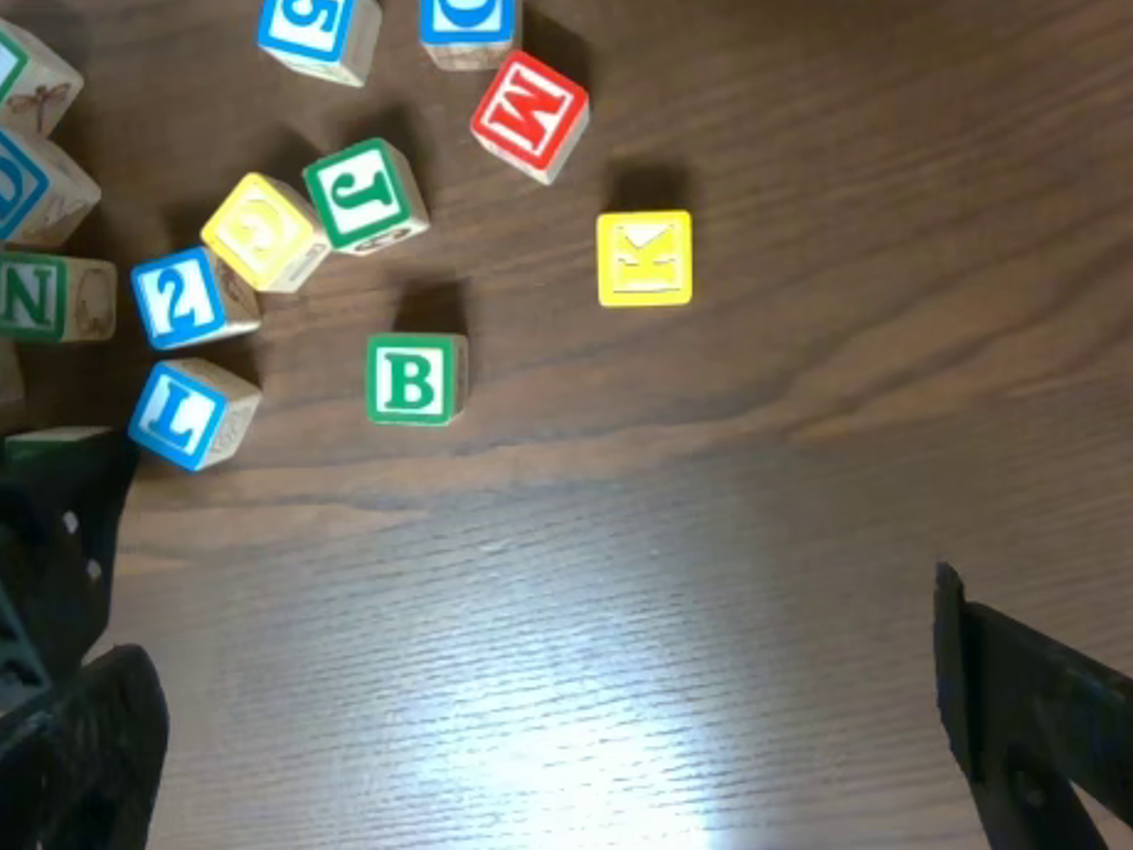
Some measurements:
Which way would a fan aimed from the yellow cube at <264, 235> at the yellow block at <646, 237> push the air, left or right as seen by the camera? right
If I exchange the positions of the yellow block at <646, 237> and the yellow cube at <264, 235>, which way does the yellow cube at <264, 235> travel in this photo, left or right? right
